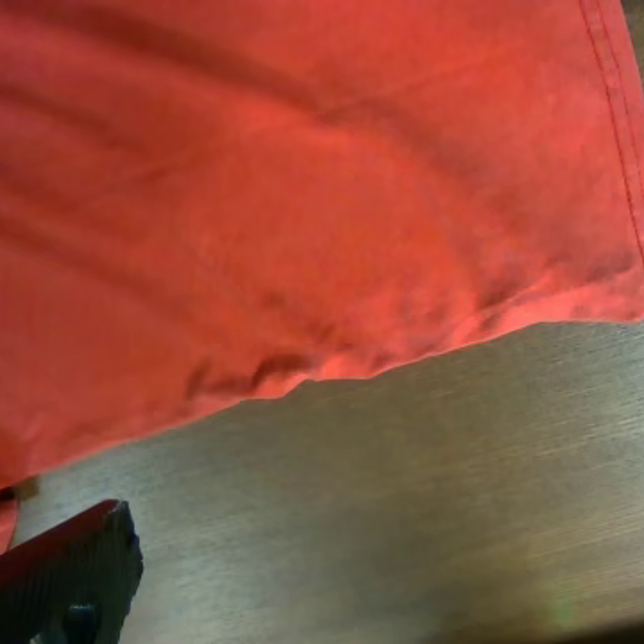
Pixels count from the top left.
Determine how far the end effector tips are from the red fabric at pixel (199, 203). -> 220 mm.
